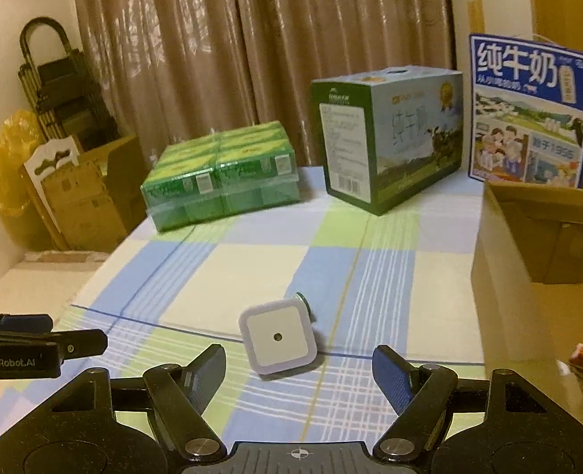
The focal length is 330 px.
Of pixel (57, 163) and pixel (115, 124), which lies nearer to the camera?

pixel (57, 163)

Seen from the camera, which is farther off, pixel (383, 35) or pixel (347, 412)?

pixel (383, 35)

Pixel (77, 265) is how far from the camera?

109.7 centimetres

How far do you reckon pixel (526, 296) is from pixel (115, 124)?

210.8 centimetres

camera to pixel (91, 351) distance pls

18.9 centimetres

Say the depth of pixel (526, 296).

16.6 centimetres

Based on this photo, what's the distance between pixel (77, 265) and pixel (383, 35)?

149.9 centimetres

